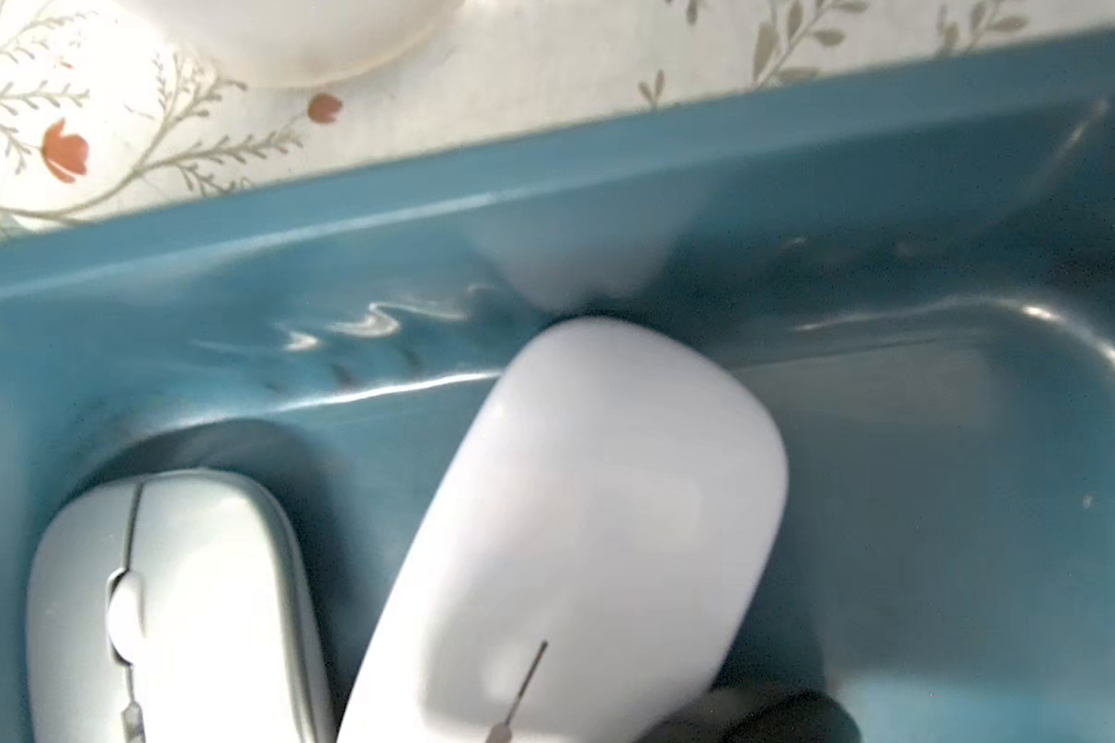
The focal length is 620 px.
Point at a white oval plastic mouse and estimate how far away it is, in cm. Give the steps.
Position in the image: (176, 678)
Edges: (35, 738), (325, 685)
Size in the image = sqrt((325 - 35)**2 + (738 - 685)**2) = 295 px
Actual size ~ 5.2 cm
Distance from the camera = focal length * actual size / size in the image = 620 * 5.2 / 295 = 10.9 cm
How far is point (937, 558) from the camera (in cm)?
11.8
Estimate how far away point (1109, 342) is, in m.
0.109
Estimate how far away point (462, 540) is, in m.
0.109
